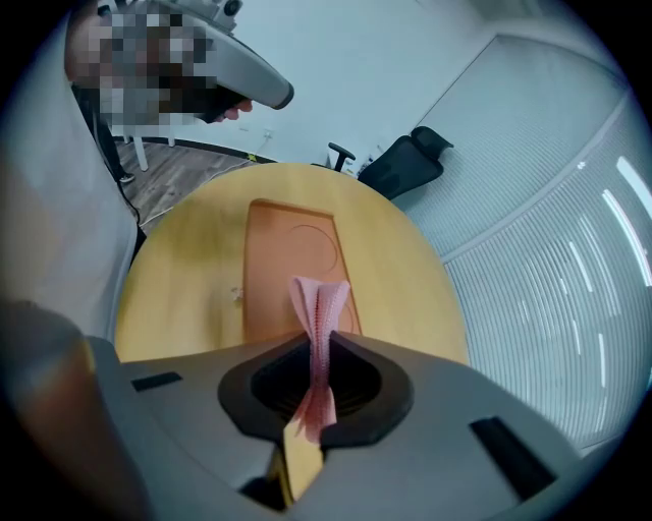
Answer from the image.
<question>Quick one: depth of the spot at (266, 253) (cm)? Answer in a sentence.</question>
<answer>The estimated depth of the spot at (266, 253) from the camera is 18.8 centimetres.</answer>
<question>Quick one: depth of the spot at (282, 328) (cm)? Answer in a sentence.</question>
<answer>The estimated depth of the spot at (282, 328) from the camera is 15.6 centimetres.</answer>
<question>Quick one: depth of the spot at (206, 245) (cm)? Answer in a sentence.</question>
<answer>The estimated depth of the spot at (206, 245) from the camera is 21.7 centimetres.</answer>
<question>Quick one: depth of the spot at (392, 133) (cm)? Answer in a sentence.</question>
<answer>The estimated depth of the spot at (392, 133) from the camera is 124.8 centimetres.</answer>
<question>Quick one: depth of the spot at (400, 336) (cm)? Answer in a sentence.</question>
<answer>The estimated depth of the spot at (400, 336) from the camera is 31.6 centimetres.</answer>
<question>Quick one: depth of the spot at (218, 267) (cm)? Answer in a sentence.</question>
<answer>The estimated depth of the spot at (218, 267) from the camera is 21.3 centimetres.</answer>
